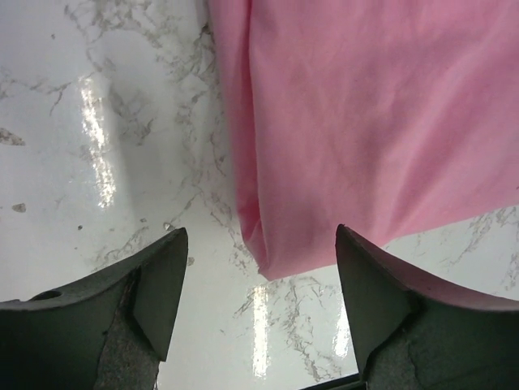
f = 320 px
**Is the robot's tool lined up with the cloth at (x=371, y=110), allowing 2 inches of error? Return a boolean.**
False

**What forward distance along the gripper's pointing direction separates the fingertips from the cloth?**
~2.3 inches

